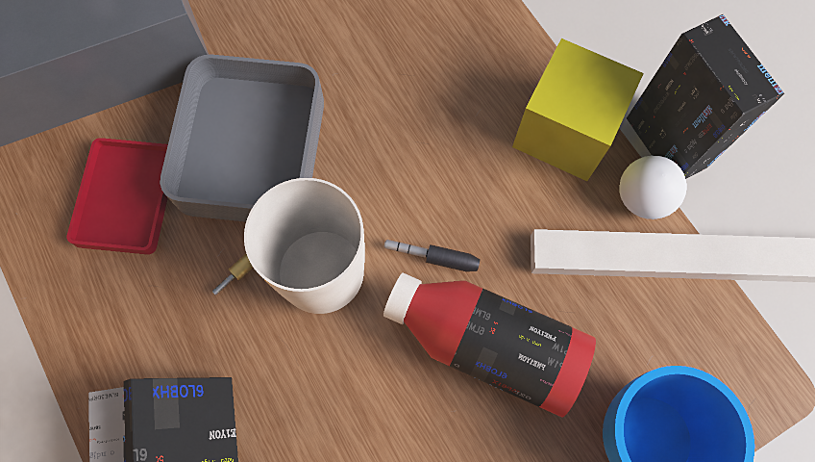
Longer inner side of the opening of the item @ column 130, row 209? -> 7 centimeters
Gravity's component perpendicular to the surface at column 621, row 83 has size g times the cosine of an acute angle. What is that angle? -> 0 deg
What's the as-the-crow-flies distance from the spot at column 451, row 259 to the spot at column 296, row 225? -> 10 centimeters
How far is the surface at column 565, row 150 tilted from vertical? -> 0 deg
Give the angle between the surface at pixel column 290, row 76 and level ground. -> 90 deg
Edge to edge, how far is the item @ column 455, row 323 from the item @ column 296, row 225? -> 2 centimeters
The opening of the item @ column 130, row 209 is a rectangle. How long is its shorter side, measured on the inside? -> 5 centimeters
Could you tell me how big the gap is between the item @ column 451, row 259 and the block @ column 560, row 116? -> 9 centimeters
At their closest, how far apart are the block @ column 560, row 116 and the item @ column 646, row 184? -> 2 centimeters
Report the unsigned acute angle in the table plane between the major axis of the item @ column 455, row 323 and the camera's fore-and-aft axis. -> 66 deg
